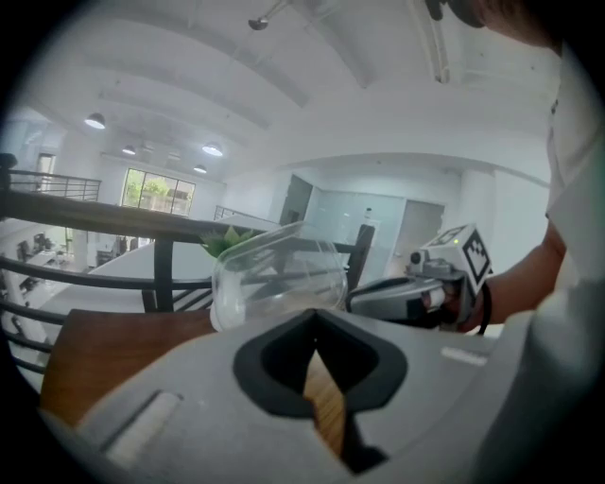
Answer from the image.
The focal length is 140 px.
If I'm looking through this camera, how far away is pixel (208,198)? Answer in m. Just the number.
5.82
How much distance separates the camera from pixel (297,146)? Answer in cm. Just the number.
257
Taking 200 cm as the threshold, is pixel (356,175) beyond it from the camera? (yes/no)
yes
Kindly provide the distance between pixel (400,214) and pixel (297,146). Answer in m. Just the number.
2.80
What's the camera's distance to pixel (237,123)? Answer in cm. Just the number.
331
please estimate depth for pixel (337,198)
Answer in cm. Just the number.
419
